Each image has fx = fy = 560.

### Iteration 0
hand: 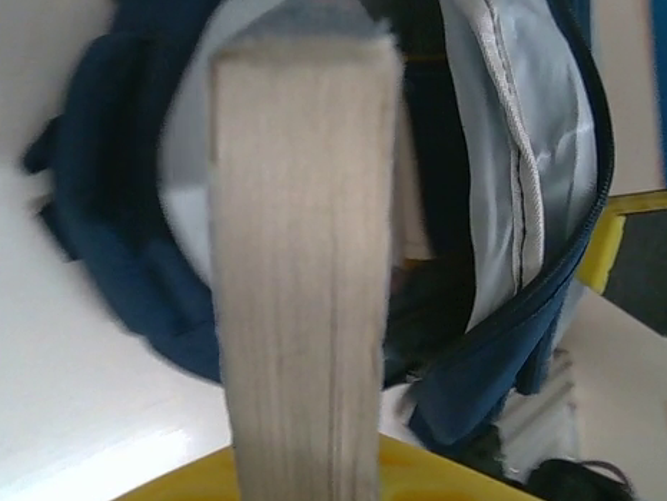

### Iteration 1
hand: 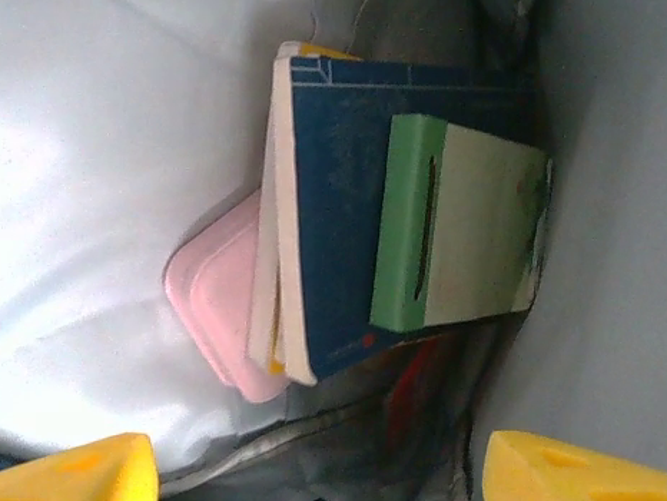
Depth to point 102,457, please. About 3.1 inches from the camera.
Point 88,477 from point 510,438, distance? My estimate is 2.4 inches.
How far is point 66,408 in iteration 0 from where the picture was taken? I'd estimate 11.2 inches.
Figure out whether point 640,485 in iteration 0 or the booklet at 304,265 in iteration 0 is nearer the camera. The booklet at 304,265 in iteration 0, it seems.
